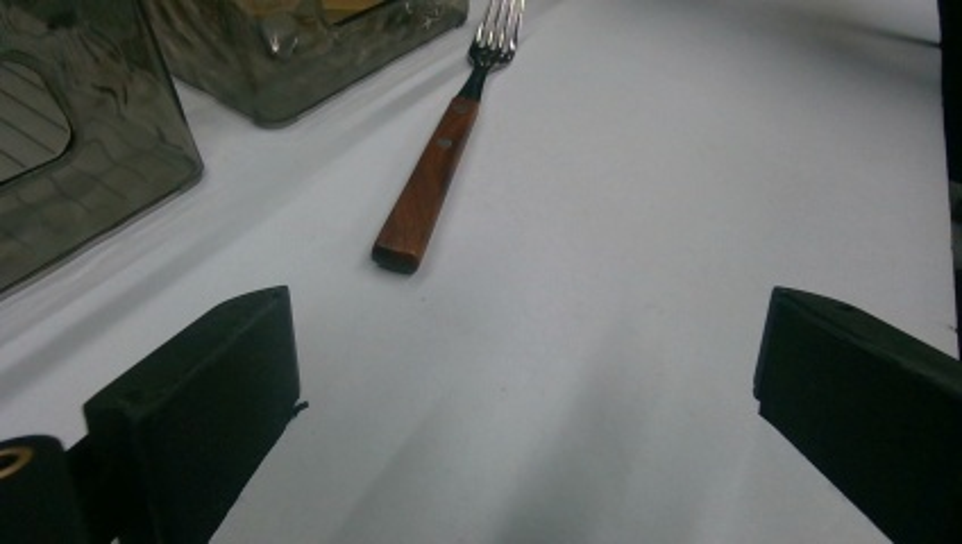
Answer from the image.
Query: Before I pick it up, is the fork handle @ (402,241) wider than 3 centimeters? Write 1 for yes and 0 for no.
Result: 0
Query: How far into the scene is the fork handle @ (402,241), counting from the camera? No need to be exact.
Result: ~16 centimeters
